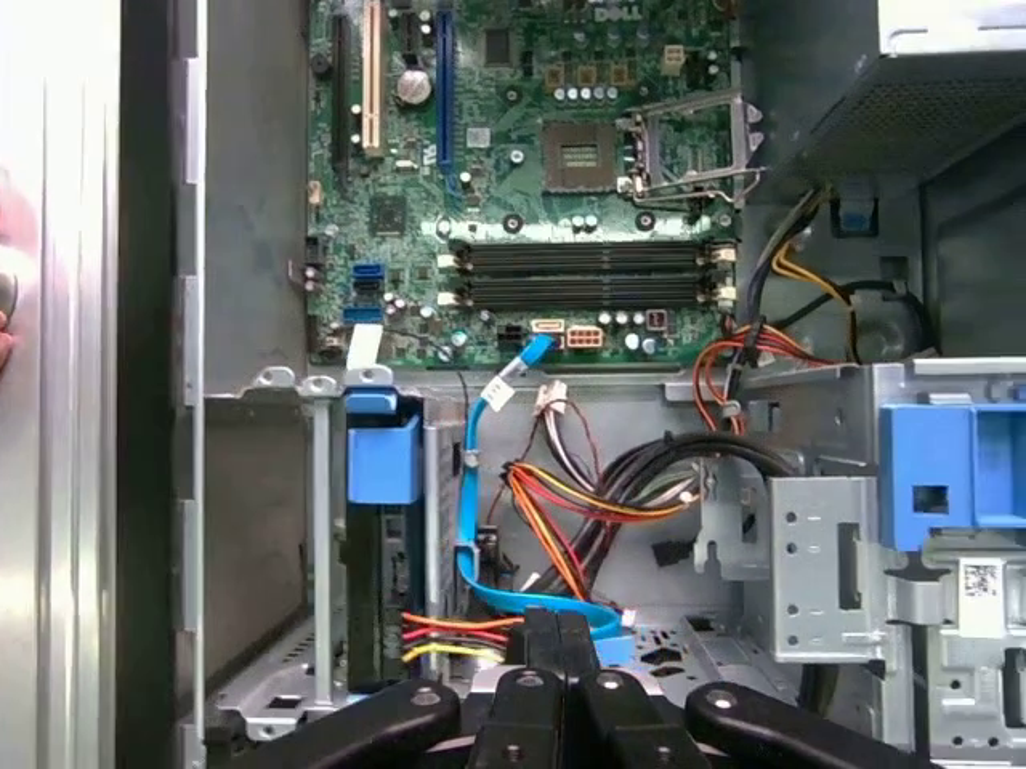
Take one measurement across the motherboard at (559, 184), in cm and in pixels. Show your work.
True size ≈ 25.1 cm
Endpoints: (310, 184), (755, 184)
Size in the image = 755 − 310 = 445 px
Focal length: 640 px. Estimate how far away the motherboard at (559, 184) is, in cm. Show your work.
Depth = focal length × true size / size in the image = 640 × 25.1 / 445 = 36.1 cm
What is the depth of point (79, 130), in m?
0.400
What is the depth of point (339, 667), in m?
0.230
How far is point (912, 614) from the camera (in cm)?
20.2
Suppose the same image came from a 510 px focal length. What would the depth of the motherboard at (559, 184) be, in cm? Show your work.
Depth = focal length × true size / size in the image = 510 × 25.1 / 445 = 28.8 cm
